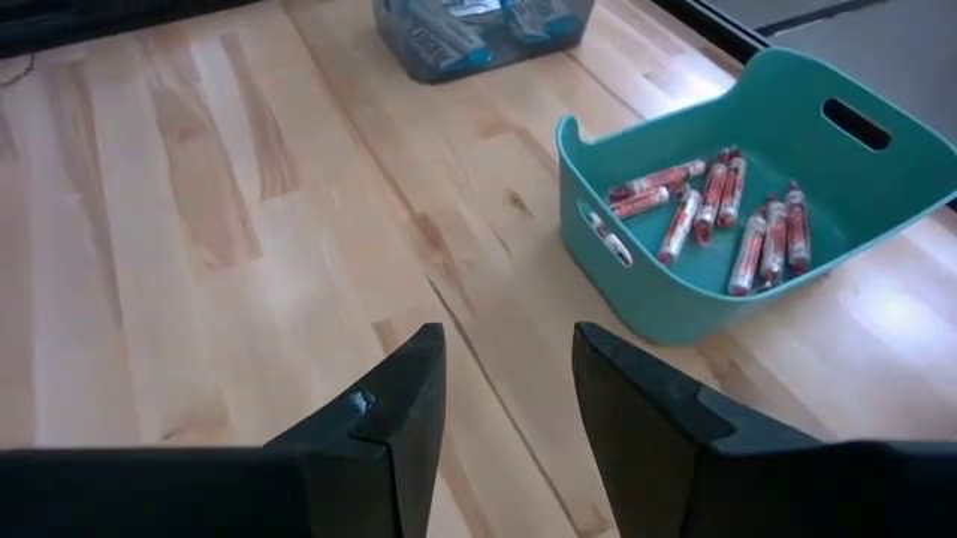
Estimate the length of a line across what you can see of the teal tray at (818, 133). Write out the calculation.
Real span ≈ 20.9 cm
Edge pixels: (575, 258), (880, 98)
Span in pixels = √((880 - 575)² + (258 - 98)²) = 344 px
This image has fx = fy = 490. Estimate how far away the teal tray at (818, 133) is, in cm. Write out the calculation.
Distance from the camera = focal length · real span / span in pixels = 490 · 20.9 / 344 = 29.8 cm
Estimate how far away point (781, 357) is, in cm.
28.0
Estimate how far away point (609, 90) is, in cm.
42.2
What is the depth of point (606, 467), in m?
0.089
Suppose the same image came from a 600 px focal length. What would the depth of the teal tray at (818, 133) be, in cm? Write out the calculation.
Distance from the camera = focal length · real span / span in pixels = 600 · 20.9 / 344 = 36.5 cm
